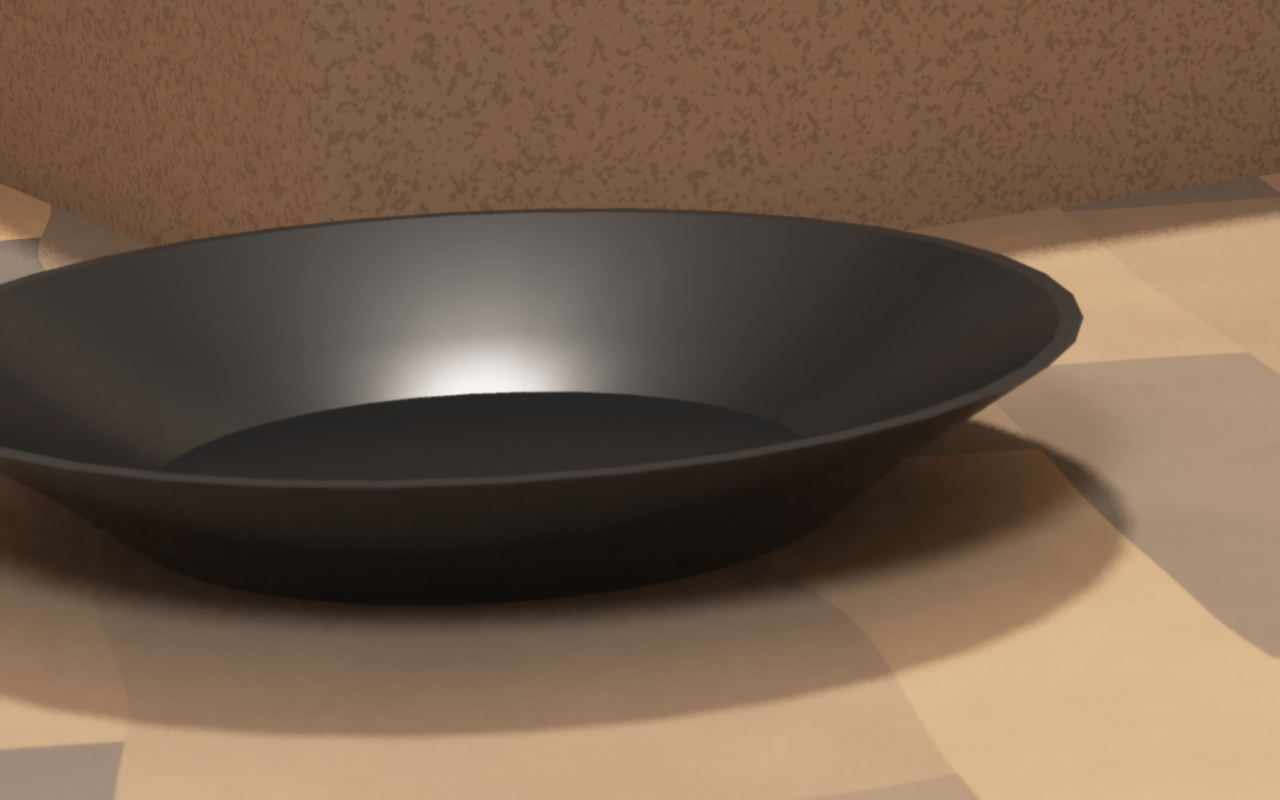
Prompt: I want to know how far the point at [418, 140] is from the plate located at [502, 393].
Response: Around 8.5 centimetres.

Prompt: Is the point at [418, 140] or is the point at [630, 519] the farther one from the camera?
Response: That's the point at [418, 140].

Prompt: What's the z-distance of the plate located at [502, 393] from the camera?
Response: Roughly 59.8 centimetres.

Prompt: The point at [716, 201] and the point at [1217, 550]: which one is nearer to the camera?
Response: The point at [1217, 550], it seems.

